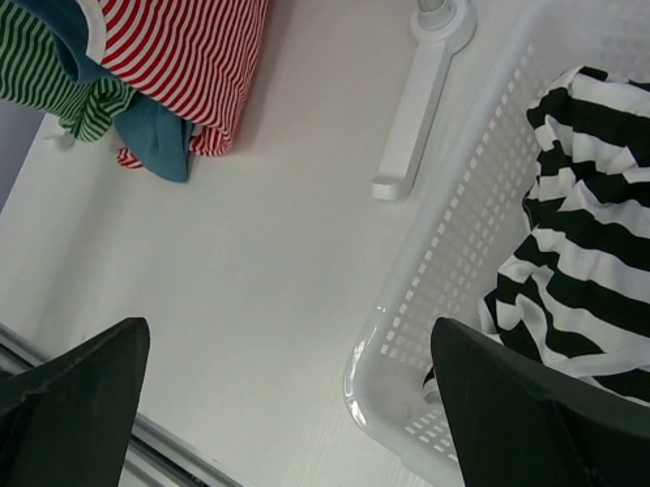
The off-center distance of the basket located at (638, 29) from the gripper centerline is 9.4 in right.
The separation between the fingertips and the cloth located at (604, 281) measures 9.3 in.
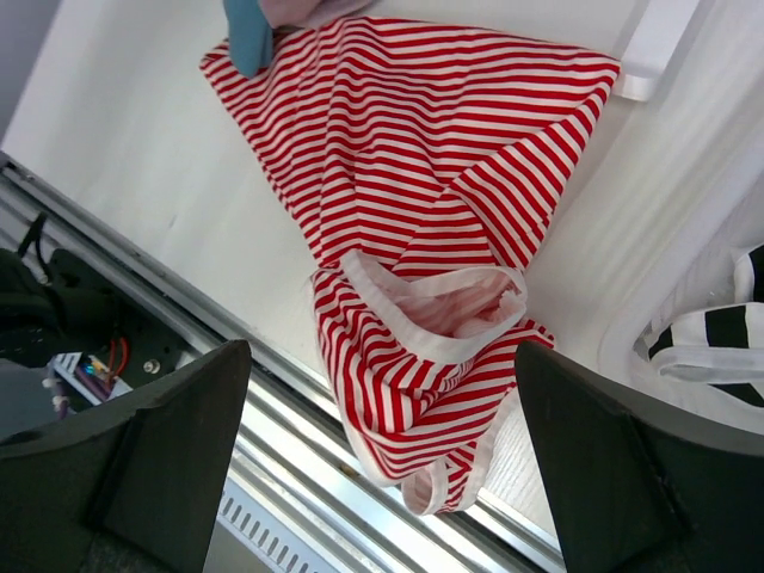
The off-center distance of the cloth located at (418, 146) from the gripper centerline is 1.0 in right.
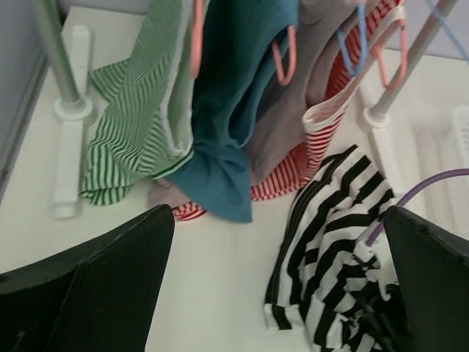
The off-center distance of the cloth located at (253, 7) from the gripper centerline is 1.4 in left.
